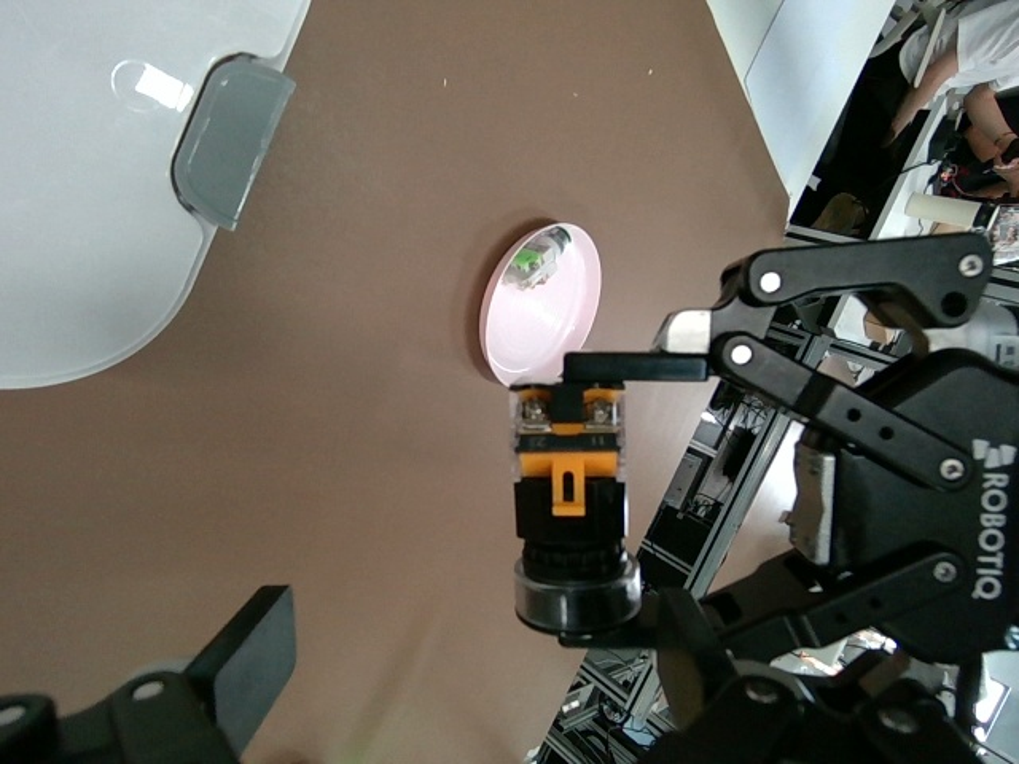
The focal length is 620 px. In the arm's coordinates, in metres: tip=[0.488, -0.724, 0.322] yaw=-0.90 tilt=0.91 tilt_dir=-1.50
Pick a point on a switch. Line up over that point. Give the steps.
Switch: at (567, 494)
Going straight down, the gripper lands at: (84, 301)
Error right in the picture ≈ 0.042 m
Error up in the picture ≈ 0.015 m (measured in the arm's xy plane; from this camera angle, the point appears below the landing spot)
Picture right, in the arm's axes = (cos(yaw), sin(yaw)) = (cos(-0.90), sin(-0.90)) = (0.622, -0.783)
Picture up, in the arm's axes = (-sin(yaw), cos(yaw)) = (0.783, 0.622)
Move = error right * picture right + error up * picture up = 0.042 * (0.622, -0.783) + 0.015 * (0.783, 0.622) = (0.038, -0.024) m
New position = tip + move = (0.488, -0.724) + (0.038, -0.024) = (0.526, -0.748) m
Distance to move = sqrt(0.038^2 + (-0.024)^2) = 0.045 m
Lined up to begin with (within 0.02 m)? 0.045 >= 0.02, so no
